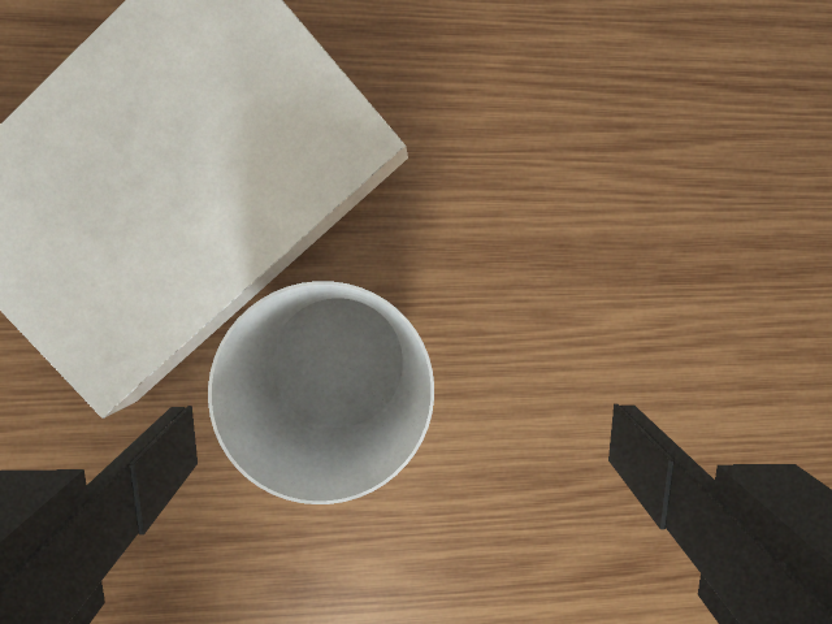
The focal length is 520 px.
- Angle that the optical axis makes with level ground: 84°
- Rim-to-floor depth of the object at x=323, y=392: 9.8 centimetres
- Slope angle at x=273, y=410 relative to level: 89°
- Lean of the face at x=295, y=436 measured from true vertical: 1°
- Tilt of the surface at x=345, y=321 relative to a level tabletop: 0°
